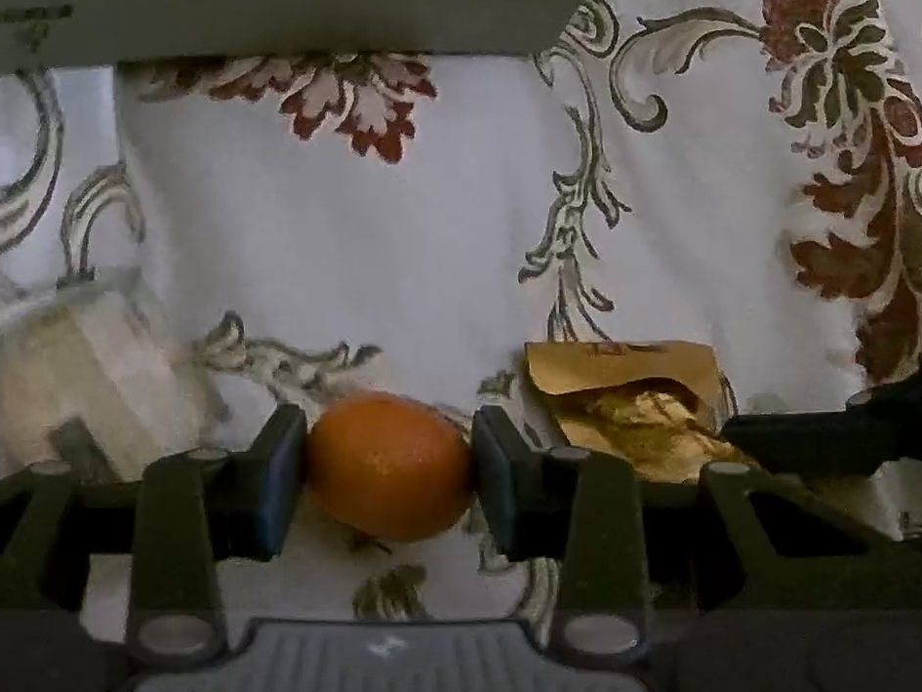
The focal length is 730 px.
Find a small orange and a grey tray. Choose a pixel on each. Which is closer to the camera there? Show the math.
Small orange: pixel (385, 459), depth ≈ 13.5 cm
Grey tray: pixel (396, 5), depth ≈ 21.5 cm
Comparison: 13.5 < 21.5
Closer: small orange
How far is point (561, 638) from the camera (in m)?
0.06
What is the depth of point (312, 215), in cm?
21.0
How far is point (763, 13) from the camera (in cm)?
26.4
